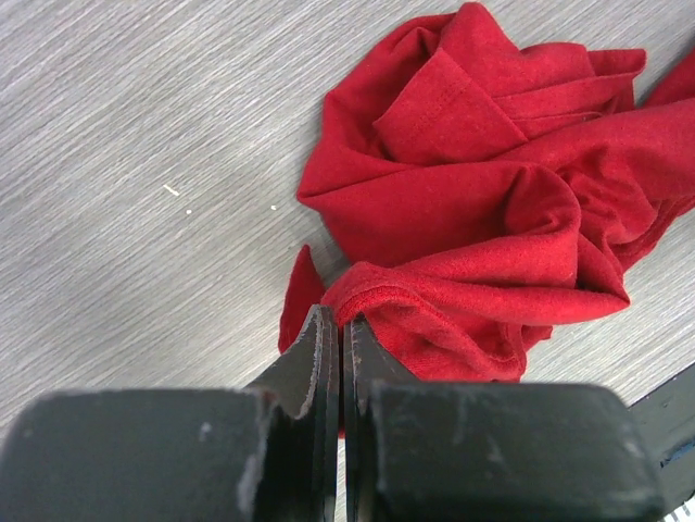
Who's closer to the camera, the point at (411, 85) or the point at (613, 385)?
The point at (411, 85)
Let me know the depth of the shirt at pixel (490, 207).
25.9 cm
Compare the point at (355, 91) with the point at (341, 325): which one is closer to the camera?
The point at (341, 325)
How far does the camera sit from the point at (525, 174)?
24.4 cm
Between the shirt at pixel (490, 207) and the point at (67, 332), how far is it?
29.0 cm
How far off is the point at (67, 332) from whoever took this picture?
28.7 cm
Report the point-to-point distance between the point at (525, 174) and the point at (341, 325).
17.4 cm
